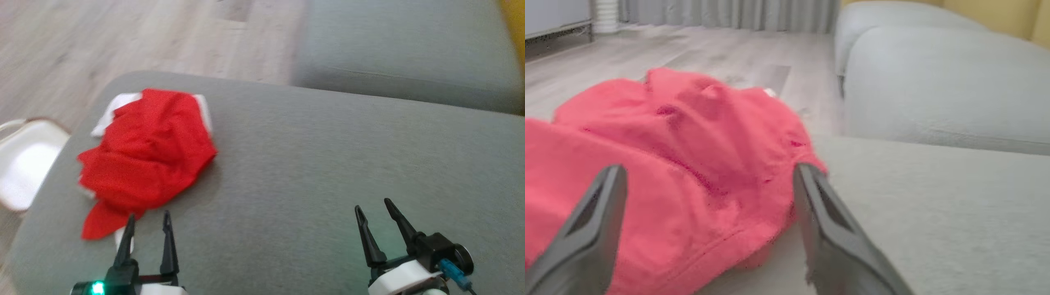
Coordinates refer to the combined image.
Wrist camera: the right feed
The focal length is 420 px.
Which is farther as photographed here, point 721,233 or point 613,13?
point 613,13

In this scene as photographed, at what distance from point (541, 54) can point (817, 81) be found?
67.40 inches

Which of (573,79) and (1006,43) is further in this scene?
(573,79)

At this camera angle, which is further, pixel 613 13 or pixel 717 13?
pixel 717 13

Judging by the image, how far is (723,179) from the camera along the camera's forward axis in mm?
253

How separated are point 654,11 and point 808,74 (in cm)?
209.4

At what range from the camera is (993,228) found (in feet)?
1.105

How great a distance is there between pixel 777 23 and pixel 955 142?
3.194 meters

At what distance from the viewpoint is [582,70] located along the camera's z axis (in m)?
2.068

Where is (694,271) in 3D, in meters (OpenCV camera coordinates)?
(-0.047, 0.063, 0.206)

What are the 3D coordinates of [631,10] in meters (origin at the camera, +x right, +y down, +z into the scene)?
(-1.443, -1.288, 3.692)

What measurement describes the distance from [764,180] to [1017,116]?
1.948ft

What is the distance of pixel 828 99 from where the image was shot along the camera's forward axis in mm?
1916

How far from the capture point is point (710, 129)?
25.3 centimetres

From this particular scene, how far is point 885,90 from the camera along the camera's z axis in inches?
35.02

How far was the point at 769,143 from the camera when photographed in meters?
0.257

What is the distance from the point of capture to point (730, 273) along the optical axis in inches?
10.27
